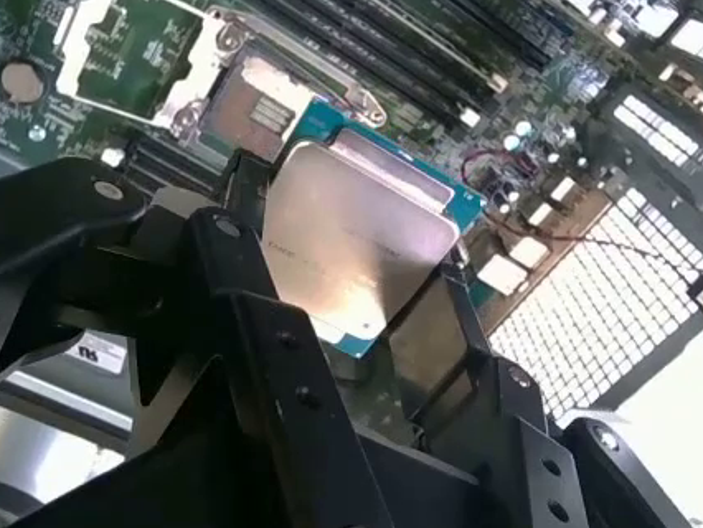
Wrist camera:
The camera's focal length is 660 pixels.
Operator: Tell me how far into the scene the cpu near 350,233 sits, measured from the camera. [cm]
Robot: Depth: 13.6 centimeters.
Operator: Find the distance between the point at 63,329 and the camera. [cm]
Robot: The point at 63,329 sits about 9.6 centimeters away.
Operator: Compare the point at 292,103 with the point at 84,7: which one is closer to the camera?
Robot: The point at 84,7 sits closer.
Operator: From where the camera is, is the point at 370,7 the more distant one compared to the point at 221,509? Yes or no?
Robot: Yes
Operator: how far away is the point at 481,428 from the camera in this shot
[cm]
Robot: About 10.6 centimeters.
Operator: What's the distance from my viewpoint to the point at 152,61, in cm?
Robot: Somewhere near 32.0 centimeters.
